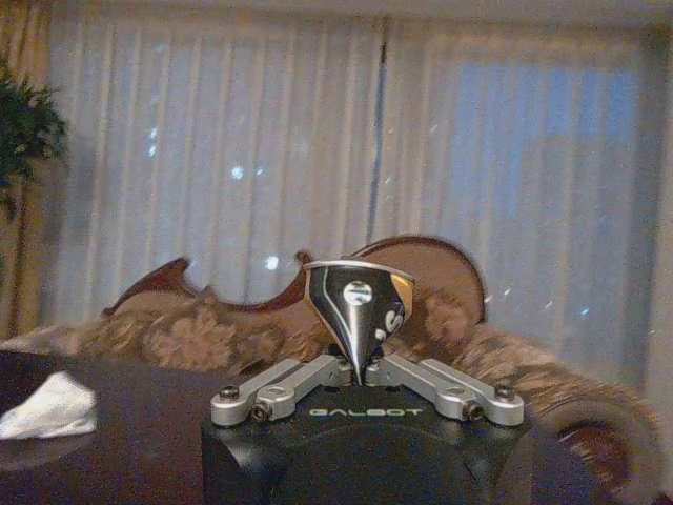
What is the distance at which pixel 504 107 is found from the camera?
2.43 meters

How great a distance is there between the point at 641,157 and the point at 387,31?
1.66 meters

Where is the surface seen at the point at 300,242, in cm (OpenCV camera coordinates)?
(-19.3, -7.3, 246.4)

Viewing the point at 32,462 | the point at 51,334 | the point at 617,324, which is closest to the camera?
the point at 32,462

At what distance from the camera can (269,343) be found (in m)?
1.63

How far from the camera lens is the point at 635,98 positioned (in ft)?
7.82

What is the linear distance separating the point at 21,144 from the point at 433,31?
2282 mm

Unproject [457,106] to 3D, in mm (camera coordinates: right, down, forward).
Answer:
(748, -882, 2445)

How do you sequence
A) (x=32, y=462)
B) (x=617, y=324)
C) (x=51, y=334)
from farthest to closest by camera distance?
(x=617, y=324), (x=51, y=334), (x=32, y=462)

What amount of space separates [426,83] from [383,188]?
68.2 centimetres

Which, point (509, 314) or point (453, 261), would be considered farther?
point (509, 314)

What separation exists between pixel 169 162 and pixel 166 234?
1.439 feet

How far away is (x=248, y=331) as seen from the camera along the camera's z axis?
160.2cm

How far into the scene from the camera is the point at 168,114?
8.219ft

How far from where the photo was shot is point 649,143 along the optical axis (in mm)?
2367

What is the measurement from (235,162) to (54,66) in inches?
51.08

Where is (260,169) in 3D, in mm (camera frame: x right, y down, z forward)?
(-434, -510, 2474)

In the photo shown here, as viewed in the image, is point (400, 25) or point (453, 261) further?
point (400, 25)

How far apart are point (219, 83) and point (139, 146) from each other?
62.7 centimetres

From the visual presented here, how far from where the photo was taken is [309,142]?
2.45 metres

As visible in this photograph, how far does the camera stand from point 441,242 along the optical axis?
1.81 metres

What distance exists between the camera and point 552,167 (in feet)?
7.90

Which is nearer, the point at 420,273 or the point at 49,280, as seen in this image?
the point at 420,273
